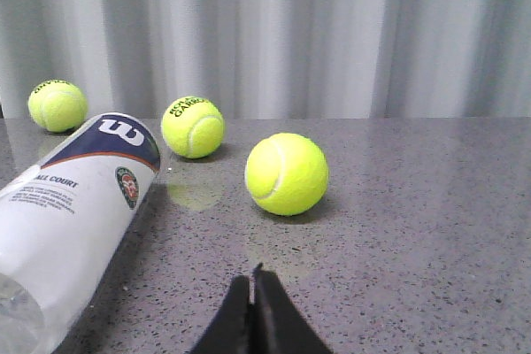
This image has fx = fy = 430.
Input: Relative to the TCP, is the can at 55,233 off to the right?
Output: No.
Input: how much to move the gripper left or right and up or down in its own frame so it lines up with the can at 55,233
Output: Left by 9.6 centimeters, then down by 2.4 centimeters.
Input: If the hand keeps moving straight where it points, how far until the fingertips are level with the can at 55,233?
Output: 9.2 centimeters.
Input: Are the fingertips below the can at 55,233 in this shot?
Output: Yes.
